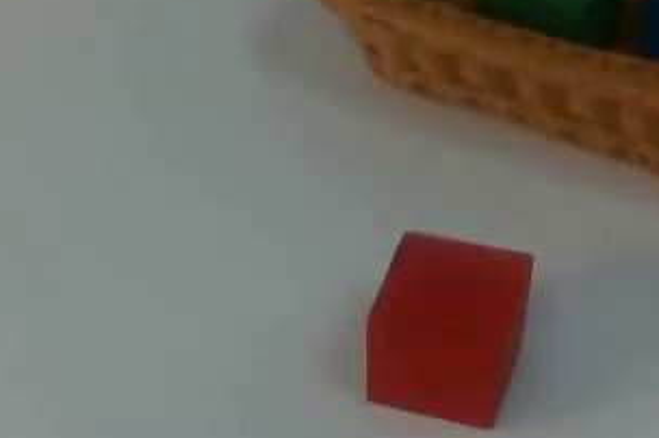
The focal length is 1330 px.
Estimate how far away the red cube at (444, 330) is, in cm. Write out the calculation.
Physical size ≈ 6.7 cm
Endpoints: (423, 415), (467, 241)
Apparent size = √((467 - 423)² + (415 - 241)²) = 179 px
Depth = focal length × physical size / apparent size = 1330 × 6.7 / 179 = 49.8 cm
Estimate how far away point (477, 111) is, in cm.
61.8
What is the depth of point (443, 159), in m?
0.600
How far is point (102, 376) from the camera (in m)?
0.530
